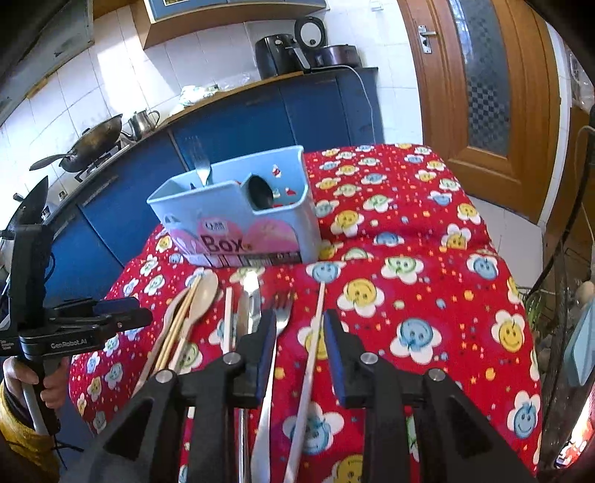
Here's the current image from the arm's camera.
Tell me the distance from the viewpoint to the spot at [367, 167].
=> 36.3 cm.
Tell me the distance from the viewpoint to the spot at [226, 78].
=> 97.0 cm.
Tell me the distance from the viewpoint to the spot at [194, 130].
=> 61.8 cm.
